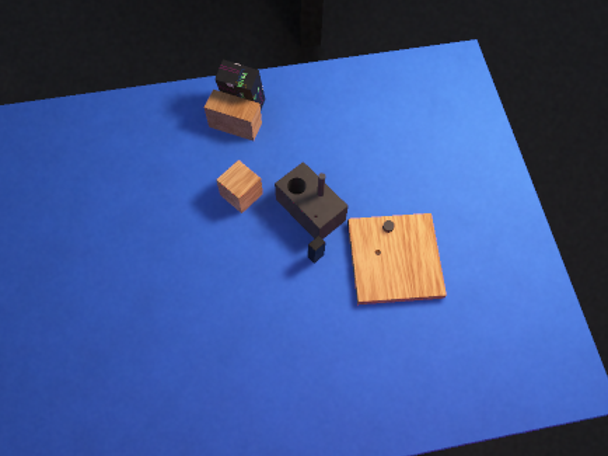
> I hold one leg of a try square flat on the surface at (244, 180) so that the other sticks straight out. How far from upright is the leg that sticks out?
1°
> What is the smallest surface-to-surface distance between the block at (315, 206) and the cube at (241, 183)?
2.5 cm
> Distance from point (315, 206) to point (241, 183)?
13.0 cm
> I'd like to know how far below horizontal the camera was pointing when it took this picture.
64°
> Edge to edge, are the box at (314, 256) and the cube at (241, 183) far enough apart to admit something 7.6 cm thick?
yes
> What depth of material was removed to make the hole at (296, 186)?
4.5 cm
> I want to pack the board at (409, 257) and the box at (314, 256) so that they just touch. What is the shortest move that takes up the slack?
4.6 cm
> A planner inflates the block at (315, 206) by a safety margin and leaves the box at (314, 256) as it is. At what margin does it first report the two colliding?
1.1 cm
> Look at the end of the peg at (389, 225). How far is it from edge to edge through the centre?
1.9 cm
